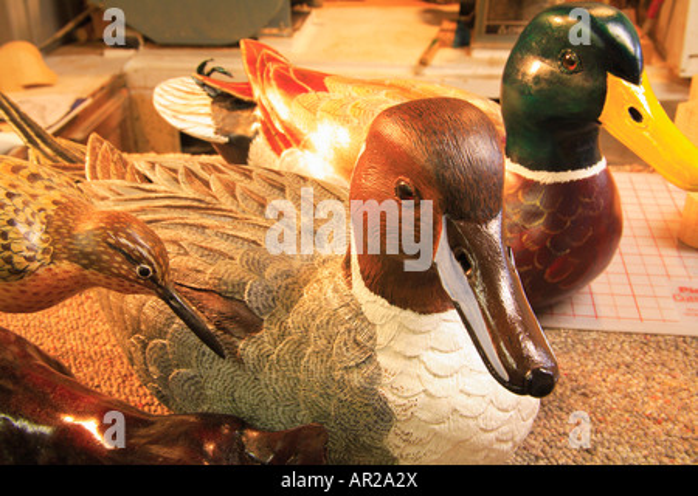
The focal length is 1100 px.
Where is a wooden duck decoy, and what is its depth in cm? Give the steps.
Location: (345, 303)
Edges: (84, 186), (549, 349)
Size in pixels = √((549 - 84)² + (349 - 186)²) = 493 px
Real size ≈ 25.0 cm
Depth = focal length × real size / size in pixels = 1100 × 25.0 / 493 = 55.8 cm
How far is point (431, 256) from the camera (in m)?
0.510
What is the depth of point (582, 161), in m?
0.684
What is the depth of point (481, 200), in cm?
49.4
